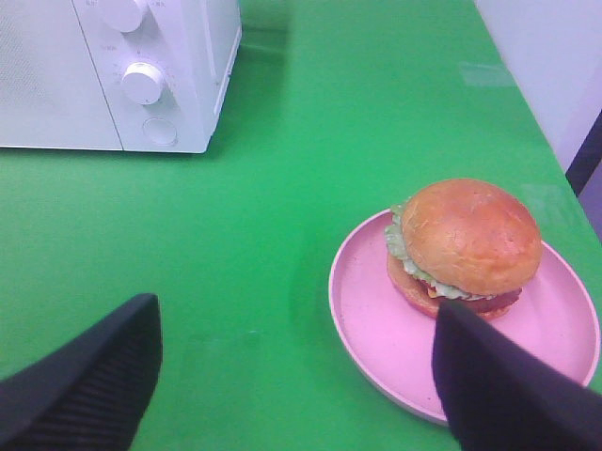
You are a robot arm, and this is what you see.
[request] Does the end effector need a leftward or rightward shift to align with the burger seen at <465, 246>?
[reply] right
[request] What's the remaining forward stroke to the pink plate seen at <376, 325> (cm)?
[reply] 21.9 centimetres
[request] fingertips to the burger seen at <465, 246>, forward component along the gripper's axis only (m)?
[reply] 0.203 metres
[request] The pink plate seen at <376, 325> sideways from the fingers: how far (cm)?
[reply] 6.5 centimetres to the right
